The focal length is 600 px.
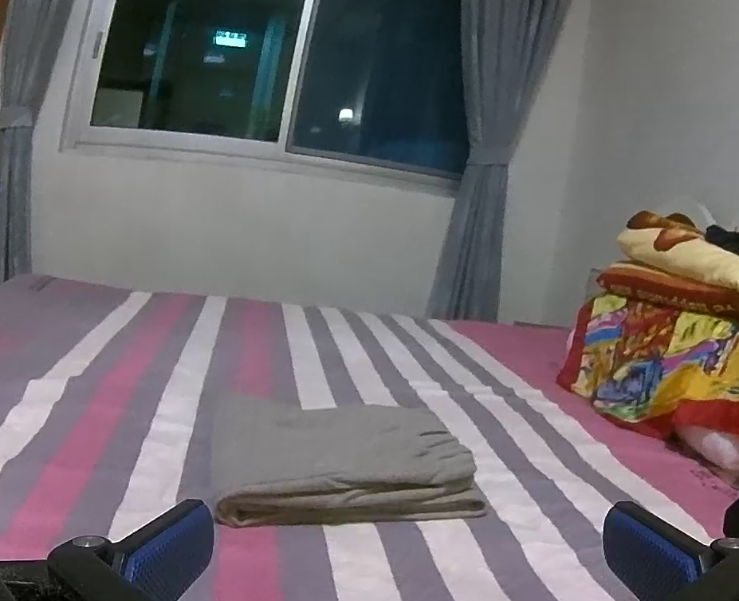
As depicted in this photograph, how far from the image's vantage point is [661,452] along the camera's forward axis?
88.1 cm

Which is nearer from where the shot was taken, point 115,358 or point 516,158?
point 115,358

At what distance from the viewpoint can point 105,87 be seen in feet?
6.827

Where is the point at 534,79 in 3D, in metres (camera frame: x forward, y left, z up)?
(2.367, -0.687, 0.961)

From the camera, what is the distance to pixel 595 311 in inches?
49.96

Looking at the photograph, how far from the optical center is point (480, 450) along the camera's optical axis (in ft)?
2.591

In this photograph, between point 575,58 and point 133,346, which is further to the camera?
point 575,58

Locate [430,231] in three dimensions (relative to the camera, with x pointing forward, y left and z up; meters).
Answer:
(2.436, -0.249, 0.283)

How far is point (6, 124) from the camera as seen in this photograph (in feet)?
5.979

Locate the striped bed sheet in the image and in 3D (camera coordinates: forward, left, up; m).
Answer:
[11, 449], at (0.577, 0.413, -0.157)

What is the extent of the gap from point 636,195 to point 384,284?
105.2cm

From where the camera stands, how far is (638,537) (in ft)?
0.350

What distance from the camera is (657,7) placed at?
1937mm

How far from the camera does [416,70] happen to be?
93.36 inches

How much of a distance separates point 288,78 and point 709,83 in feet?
5.145

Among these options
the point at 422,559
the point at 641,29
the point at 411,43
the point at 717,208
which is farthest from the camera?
the point at 411,43

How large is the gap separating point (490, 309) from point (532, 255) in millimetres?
338

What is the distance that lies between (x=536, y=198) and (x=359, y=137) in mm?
816
